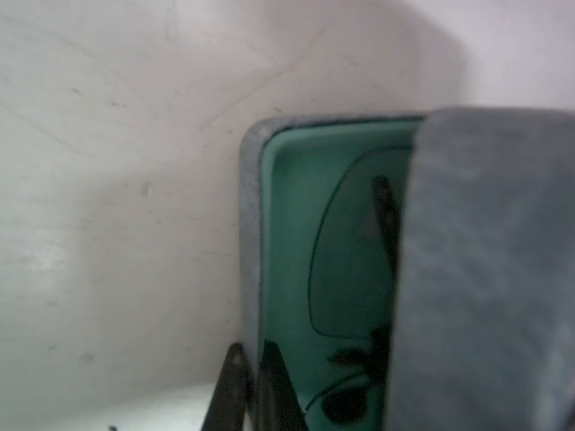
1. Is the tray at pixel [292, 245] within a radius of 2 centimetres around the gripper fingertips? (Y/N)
N
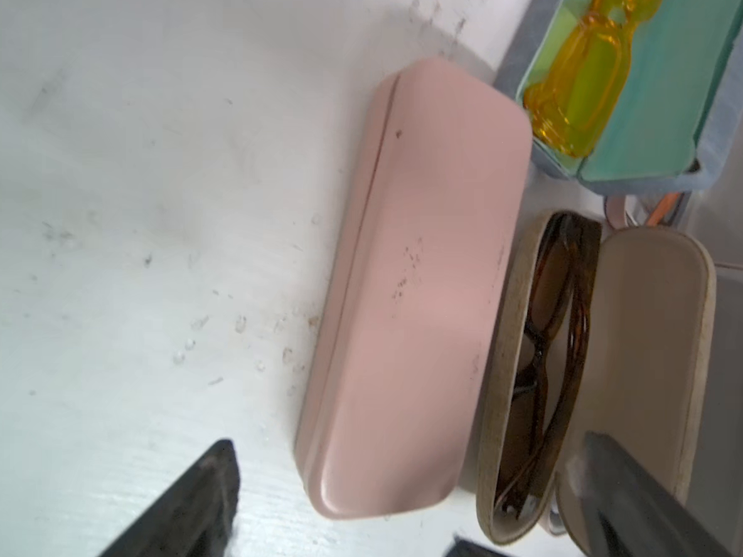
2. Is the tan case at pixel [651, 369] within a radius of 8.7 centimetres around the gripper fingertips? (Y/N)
N
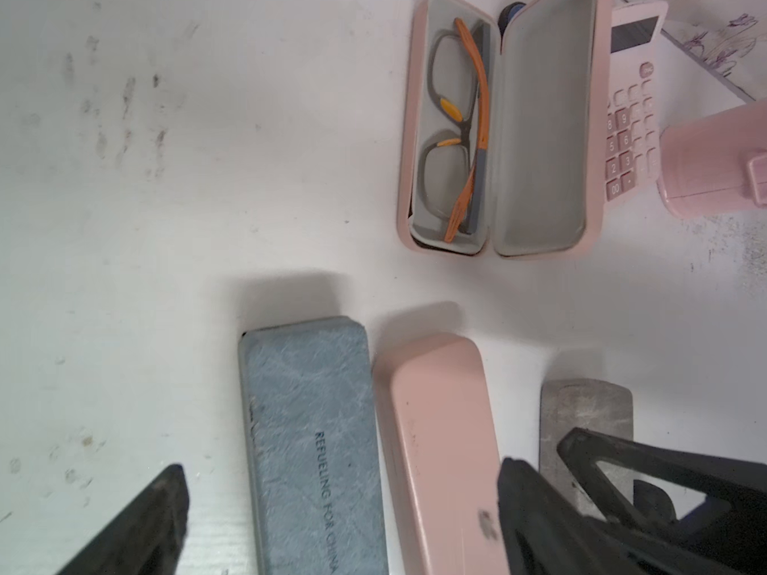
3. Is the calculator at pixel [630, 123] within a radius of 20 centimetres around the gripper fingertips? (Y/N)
N
